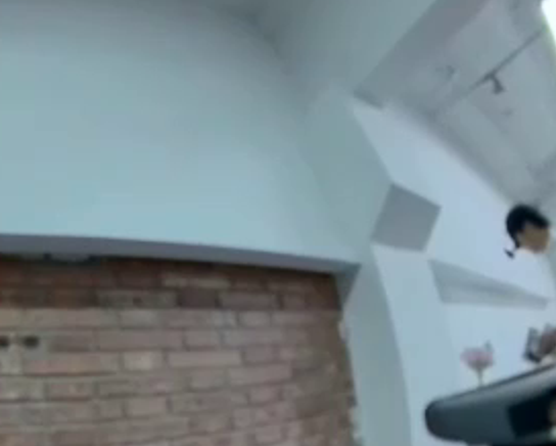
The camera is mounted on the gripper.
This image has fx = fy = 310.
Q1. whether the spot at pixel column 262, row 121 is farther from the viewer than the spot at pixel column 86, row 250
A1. Yes

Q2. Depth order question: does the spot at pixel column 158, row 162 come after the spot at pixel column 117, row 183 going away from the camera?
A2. Yes

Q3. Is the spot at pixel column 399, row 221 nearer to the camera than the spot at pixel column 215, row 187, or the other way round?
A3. The spot at pixel column 215, row 187

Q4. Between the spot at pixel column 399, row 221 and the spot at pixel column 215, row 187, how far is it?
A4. 708 mm

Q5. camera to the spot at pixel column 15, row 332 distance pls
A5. 487 mm

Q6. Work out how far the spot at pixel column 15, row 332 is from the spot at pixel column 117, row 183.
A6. 462 mm

